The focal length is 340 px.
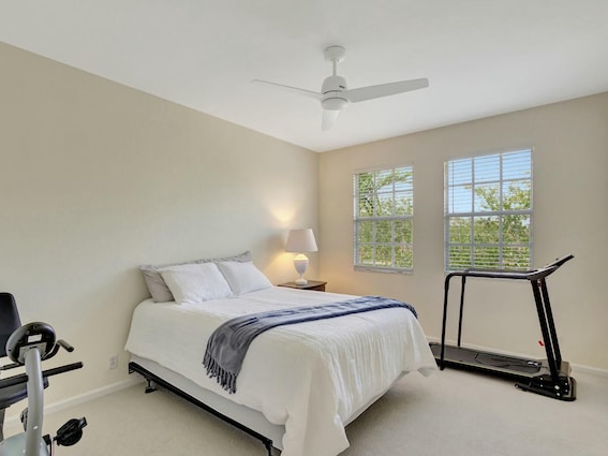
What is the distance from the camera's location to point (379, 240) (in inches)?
192

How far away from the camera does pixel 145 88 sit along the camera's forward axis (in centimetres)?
319

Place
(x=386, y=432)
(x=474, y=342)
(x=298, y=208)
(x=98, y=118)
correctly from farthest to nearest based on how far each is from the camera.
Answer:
1. (x=298, y=208)
2. (x=474, y=342)
3. (x=98, y=118)
4. (x=386, y=432)

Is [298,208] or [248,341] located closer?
[248,341]

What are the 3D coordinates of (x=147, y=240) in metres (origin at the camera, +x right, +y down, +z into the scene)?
(-1.50, 0.12, 3.28)

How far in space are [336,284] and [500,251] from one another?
7.58ft

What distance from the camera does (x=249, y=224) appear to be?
4341 millimetres

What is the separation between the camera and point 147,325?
2.91m

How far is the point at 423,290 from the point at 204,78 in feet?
11.4

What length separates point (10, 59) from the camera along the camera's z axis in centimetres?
250

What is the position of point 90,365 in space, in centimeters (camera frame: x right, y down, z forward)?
(-178, 115, 286)

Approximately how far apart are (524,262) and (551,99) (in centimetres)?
169

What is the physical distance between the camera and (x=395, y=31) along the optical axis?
2.28 meters

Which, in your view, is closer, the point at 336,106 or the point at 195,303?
the point at 336,106

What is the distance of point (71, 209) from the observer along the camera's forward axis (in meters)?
2.78

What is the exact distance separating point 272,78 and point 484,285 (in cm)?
319

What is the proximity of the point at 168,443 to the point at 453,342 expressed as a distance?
10.8 feet

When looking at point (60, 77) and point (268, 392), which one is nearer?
point (268, 392)

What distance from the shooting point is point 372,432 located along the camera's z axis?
2355 millimetres

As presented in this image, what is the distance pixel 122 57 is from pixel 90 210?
126cm

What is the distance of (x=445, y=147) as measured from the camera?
166 inches

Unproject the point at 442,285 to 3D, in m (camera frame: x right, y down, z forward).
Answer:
(1.70, 0.71, 4.21)

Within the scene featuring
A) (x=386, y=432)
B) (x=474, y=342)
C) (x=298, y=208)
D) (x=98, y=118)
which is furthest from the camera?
(x=298, y=208)
